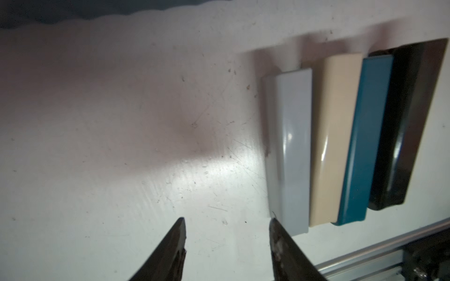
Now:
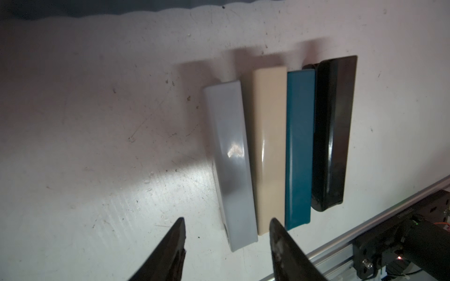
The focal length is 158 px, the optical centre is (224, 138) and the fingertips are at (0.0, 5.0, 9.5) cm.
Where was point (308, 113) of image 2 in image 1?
[378, 104]
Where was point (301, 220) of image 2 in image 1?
[355, 217]
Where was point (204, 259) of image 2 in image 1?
[249, 243]
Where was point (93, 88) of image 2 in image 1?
[165, 77]
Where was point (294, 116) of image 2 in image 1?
[363, 106]
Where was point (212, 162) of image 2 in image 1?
[267, 151]
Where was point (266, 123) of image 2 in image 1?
[333, 114]
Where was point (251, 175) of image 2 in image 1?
[310, 166]
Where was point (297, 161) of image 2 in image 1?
[359, 156]
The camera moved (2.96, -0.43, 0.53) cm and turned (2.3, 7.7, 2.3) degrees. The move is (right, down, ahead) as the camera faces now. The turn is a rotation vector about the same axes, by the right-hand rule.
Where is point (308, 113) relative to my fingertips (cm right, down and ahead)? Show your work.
Same point in image 1: (378, 104)
Lens distortion: small
Corrected for the turn = (378, 104) rotated by (-2.3, -7.7, -2.3) degrees = (339, 109)
Disparity in x = 339 - 308 = 31 px
Pixels from centre = 339 - 224 = 115 px
Depth = (focal length * move right - pixels from centre * move ahead) / disparity = (158 * 2.96 - 115 * 0.53) / 31 = (467.68 - 60.95) / 31 = 406.73 / 31 = 13.1 cm
Right of the camera ~ 6.9 cm
Down from the camera ~ -1.9 cm
From the fingertips = (right, down, depth) - fingertips = (6.9, -1.9, 13.1) - (0.0, 5.0, 9.5) = (6.9, -6.9, 3.6) cm
Would closing now pinch that exact spot? no
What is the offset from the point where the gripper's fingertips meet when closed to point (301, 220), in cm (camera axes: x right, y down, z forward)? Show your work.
Same point in image 1: (355, 217)
Lens distortion: small
Corrected for the turn = (355, 217) rotated by (-2.3, -7.7, -2.3) degrees = (327, 213)
Disparity in x = 327 - 301 = 26 px
Pixels from centre = 327 - 224 = 103 px
Depth = (focal length * move right - pixels from centre * move ahead) / disparity = (158 * 2.96 - 103 * 0.53) / 26 = (467.68 - 54.59) / 26 = 413.09 / 26 = 15.9 cm
Right of the camera ~ 7.7 cm
Down from the camera ~ 7.8 cm
From the fingertips = (right, down, depth) - fingertips = (7.7, 7.8, 15.9) - (0.0, 5.0, 9.5) = (7.7, 2.8, 6.4) cm
Would closing now pinch that exact spot? no
